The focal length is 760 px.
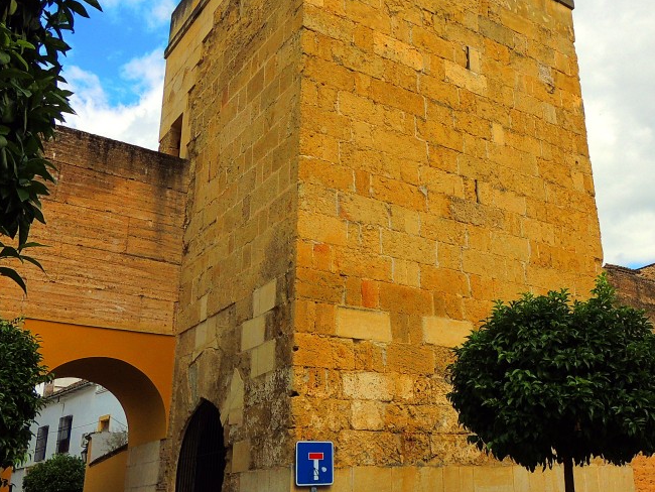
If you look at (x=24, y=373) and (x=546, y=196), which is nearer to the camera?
(x=24, y=373)

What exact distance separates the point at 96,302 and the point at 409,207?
14.9ft

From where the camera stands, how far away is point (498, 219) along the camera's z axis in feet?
31.9

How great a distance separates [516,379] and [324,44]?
4.52 meters

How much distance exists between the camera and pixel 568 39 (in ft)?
38.3

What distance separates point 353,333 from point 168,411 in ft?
11.8

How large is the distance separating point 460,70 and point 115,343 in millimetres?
5861

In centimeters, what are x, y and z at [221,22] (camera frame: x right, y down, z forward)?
(-155, -328, 1137)

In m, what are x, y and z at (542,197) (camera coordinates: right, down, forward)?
(2.97, -0.68, 10.32)

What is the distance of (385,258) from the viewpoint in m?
8.55

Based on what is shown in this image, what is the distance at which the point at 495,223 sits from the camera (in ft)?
31.8

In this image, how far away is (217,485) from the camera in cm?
908

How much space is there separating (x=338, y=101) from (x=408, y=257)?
197cm

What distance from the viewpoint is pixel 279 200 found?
8.53 meters

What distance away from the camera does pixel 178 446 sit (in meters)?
9.93

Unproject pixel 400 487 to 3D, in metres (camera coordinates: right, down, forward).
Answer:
(0.76, 2.49, 7.86)

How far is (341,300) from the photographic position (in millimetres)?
8099

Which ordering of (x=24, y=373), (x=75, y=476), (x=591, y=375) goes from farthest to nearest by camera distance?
1. (x=75, y=476)
2. (x=24, y=373)
3. (x=591, y=375)

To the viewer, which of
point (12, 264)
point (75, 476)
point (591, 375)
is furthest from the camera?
point (75, 476)

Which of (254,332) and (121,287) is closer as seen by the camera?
(254,332)

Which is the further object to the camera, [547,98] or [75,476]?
[75,476]

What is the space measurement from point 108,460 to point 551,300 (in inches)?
401

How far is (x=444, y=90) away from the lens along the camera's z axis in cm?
978
